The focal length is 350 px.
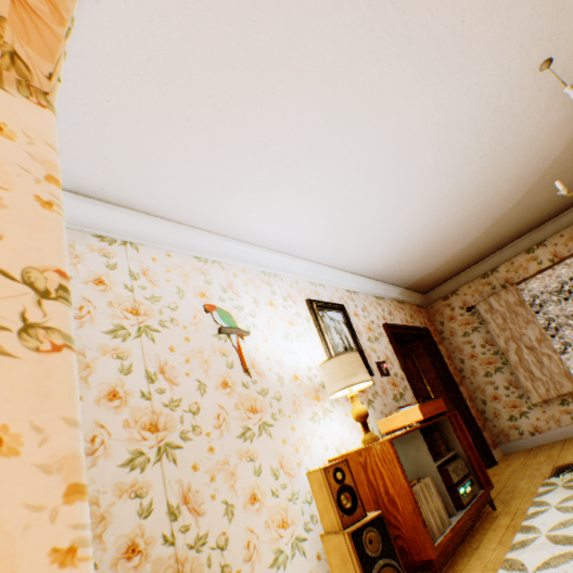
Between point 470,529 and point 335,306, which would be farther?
point 335,306

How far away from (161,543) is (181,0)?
278 centimetres

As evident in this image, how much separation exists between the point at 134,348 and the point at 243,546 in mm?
1434

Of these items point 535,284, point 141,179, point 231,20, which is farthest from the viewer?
point 535,284

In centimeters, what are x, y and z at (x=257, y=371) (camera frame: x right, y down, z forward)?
(-24, 74, 295)

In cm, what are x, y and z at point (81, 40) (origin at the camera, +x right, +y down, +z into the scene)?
(-100, -121, 187)

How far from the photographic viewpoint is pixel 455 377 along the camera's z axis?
19.8ft

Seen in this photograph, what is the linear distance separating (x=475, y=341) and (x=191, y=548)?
597cm

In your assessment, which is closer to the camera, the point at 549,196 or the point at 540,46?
the point at 540,46

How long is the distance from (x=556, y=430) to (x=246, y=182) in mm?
6058

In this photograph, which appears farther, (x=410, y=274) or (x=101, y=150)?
(x=410, y=274)

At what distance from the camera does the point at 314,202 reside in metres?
3.45

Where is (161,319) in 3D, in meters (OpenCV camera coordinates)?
(-0.92, 0.25, 2.61)

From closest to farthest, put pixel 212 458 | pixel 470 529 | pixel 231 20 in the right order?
pixel 231 20 < pixel 212 458 < pixel 470 529

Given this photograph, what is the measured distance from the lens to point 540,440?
5.31m

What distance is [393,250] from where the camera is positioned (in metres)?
4.85

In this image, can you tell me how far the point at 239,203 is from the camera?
124 inches

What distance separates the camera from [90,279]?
2.42 metres

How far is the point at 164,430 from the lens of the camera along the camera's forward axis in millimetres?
2167

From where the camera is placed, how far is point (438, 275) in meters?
6.29

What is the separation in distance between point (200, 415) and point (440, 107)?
120 inches

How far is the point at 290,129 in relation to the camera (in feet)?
8.73

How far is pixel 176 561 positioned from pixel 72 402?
1631mm
